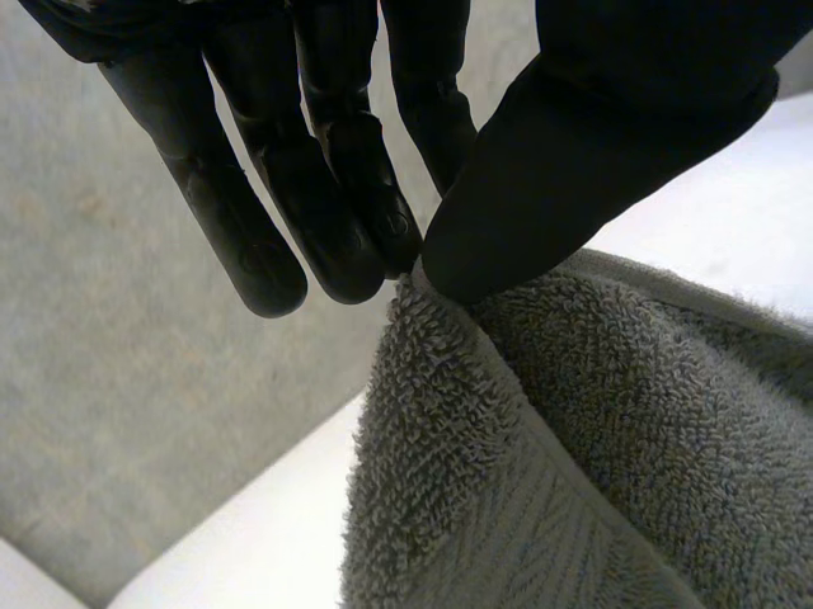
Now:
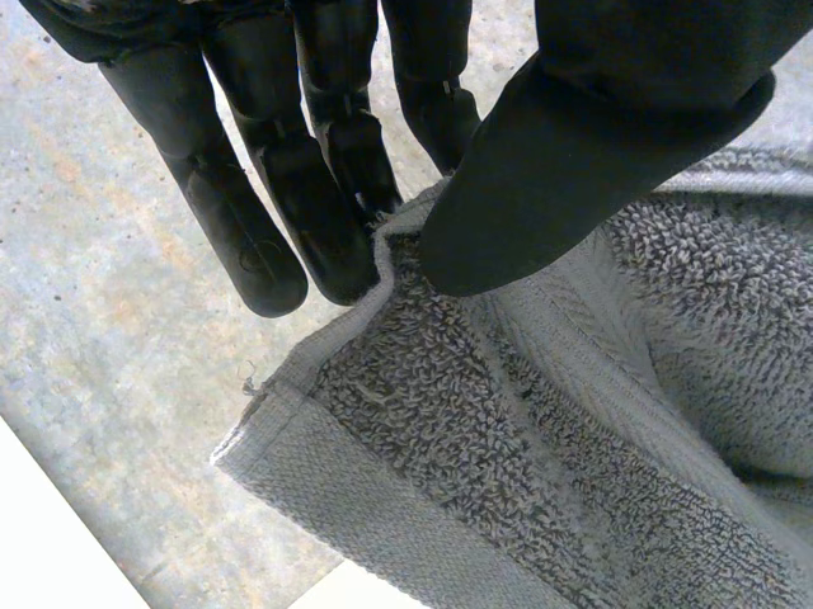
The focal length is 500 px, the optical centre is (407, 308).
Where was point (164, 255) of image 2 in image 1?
[16, 212]
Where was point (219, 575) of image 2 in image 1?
[101, 524]
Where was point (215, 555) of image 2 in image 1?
[96, 507]
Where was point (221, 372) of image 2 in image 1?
[93, 336]
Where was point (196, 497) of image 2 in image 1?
[73, 457]
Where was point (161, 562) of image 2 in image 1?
[38, 518]
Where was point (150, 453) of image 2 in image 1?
[17, 418]
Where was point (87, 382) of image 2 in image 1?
out of view
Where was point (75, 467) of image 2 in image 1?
out of view
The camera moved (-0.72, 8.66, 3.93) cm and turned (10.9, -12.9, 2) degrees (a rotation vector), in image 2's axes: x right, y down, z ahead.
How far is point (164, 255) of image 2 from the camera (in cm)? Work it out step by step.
In image 1: (16, 212)
Lens distortion: small
Without the rotation = (16, 212) rotated by (-10.9, 12.9, -2) degrees = (175, 325)
Shift in y = 325 - 255 = 70 px
Pixels from centre = 325 - 308 = 17 px
Depth = (focal length * move down - pixels from centre * move ahead) / shift = (500 * 8.66 - 17 * 3.93) / 70 = (4330 - 66.81) / 70 = 4263.19 / 70 = 60.9 cm
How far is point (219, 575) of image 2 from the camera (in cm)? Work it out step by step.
In image 1: (101, 524)
Lens distortion: small
Without the rotation = (101, 524) rotated by (-10.9, 12.9, -2) degrees = (226, 626)
Shift in y = 626 - 575 = 51 px
Pixels from centre = 626 - 308 = 318 px
Depth = (focal length * move down - pixels from centre * move ahead) / shift = (500 * 8.66 - 318 * 3.93) / 51 = (4330 - 1249.74) / 51 = 3080.26 / 51 = 60.4 cm
